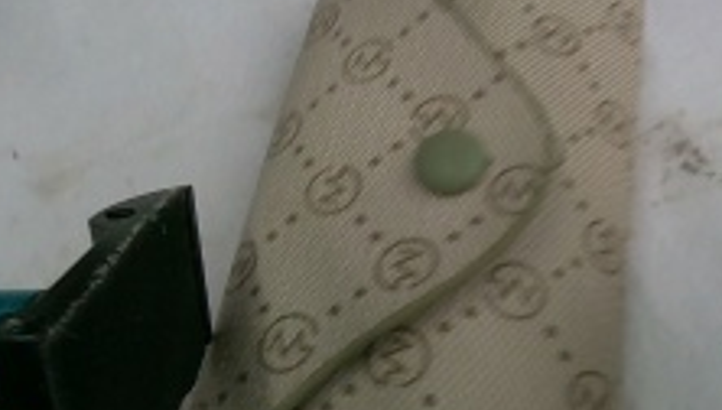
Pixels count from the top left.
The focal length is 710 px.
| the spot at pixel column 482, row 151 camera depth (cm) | 9.6 |
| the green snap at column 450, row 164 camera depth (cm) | 9.6 |
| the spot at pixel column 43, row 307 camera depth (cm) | 7.3 |
